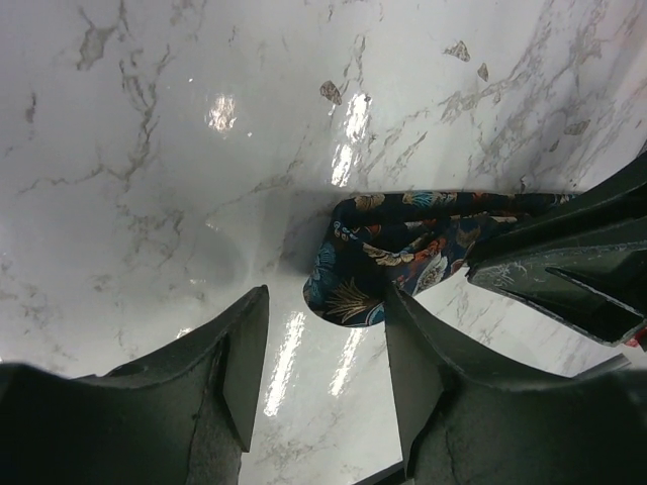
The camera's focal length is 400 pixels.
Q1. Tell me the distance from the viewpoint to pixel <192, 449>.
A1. 0.066 metres

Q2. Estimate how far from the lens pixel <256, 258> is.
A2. 0.156 metres

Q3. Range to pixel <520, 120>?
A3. 0.206 metres

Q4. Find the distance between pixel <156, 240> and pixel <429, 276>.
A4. 0.115 metres

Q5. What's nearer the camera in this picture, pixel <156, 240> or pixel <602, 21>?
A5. Pixel <156, 240>

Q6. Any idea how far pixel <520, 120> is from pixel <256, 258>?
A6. 0.154 metres

